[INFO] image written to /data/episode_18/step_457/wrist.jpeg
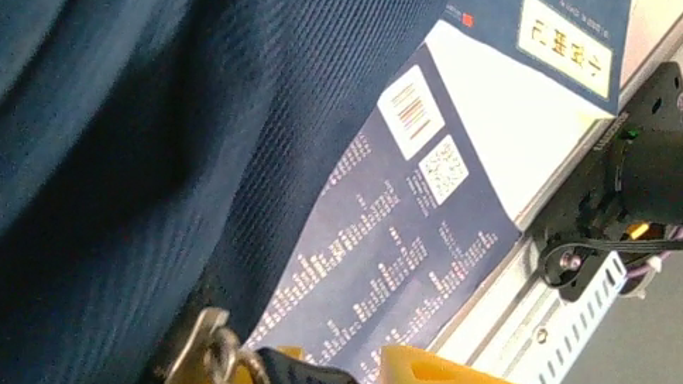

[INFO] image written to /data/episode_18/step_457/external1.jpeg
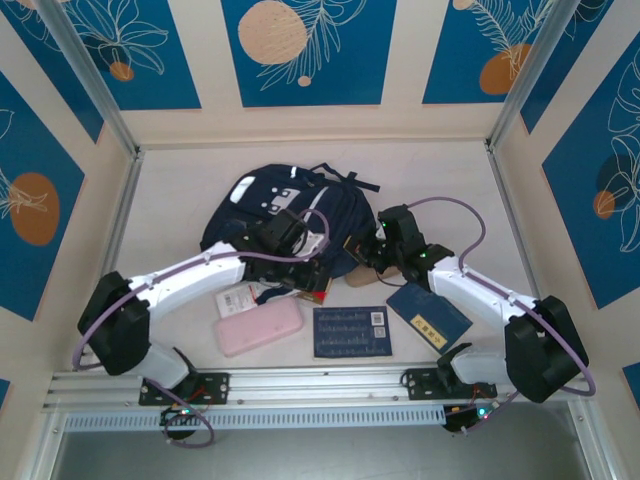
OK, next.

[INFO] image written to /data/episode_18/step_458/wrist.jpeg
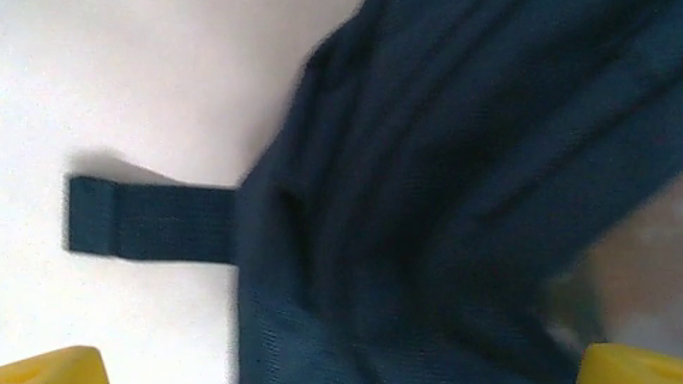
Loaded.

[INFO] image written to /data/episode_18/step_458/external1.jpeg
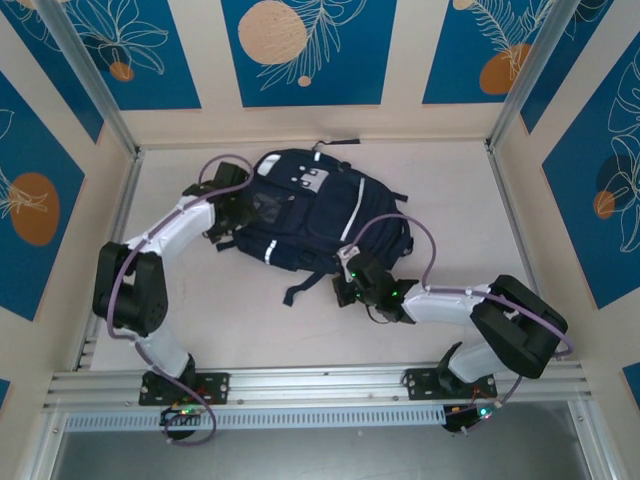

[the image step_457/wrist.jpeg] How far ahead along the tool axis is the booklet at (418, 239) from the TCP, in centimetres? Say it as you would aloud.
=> fifteen centimetres
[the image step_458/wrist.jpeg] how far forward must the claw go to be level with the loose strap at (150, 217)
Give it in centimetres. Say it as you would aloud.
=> eight centimetres
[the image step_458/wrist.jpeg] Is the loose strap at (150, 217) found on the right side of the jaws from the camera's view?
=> no
